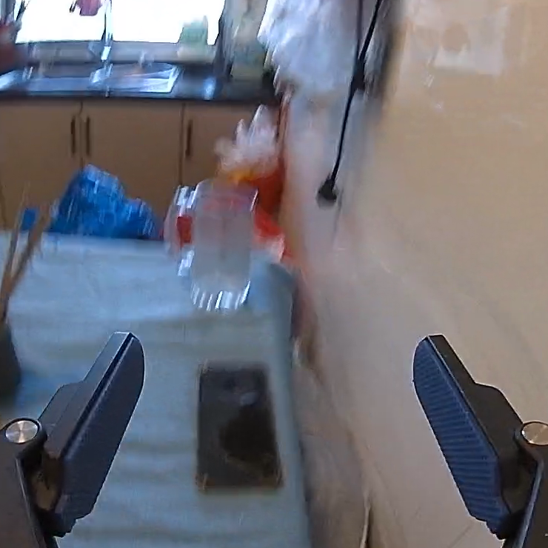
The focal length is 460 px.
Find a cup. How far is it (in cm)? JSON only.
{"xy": [221, 213], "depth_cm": 55.4}
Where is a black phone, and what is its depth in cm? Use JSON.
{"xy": [234, 424], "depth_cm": 42.8}
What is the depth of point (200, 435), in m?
0.41
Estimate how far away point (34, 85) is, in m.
1.50
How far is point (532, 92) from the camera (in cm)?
28.9
